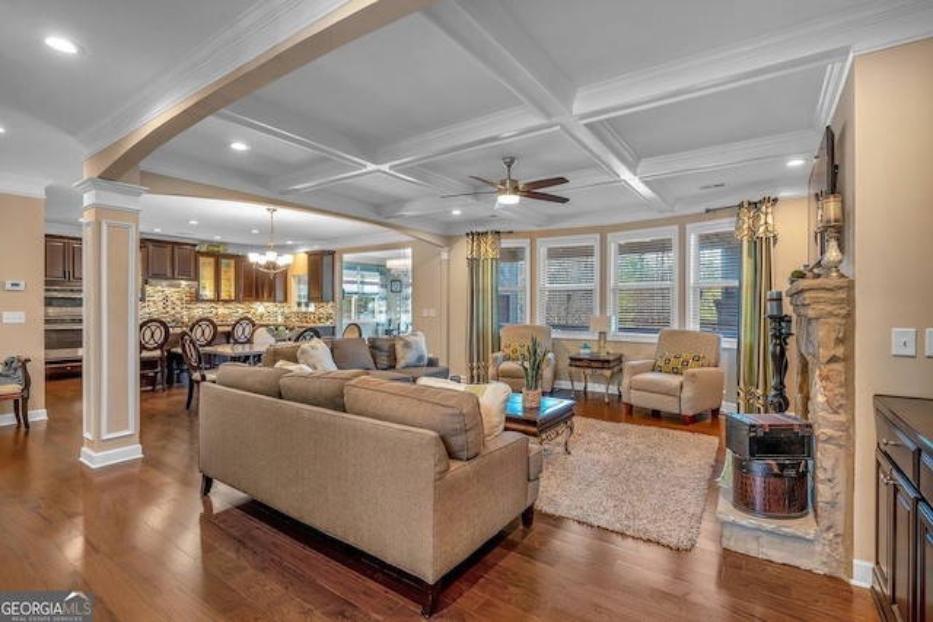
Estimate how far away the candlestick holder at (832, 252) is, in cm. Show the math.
Edges: (832, 227), (831, 277)
Real span ≈ 25.1 cm
Apparent span = √((832 - 831)² + (277 - 227)²) = 50 px
Focal length ≈ 460 px
Distance = focal length × real span / apparent span = 460 × 25.1 / 50 = 230.9 cm
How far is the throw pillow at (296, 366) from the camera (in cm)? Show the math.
Edges: (275, 363), (313, 371)
Real span ≈ 26.8 cm
Apparent span = √((313 - 275)² + (371 - 363)²) = 39 px
Distance = focal length × real span / apparent span = 460 × 26.8 / 39 = 316.1 cm
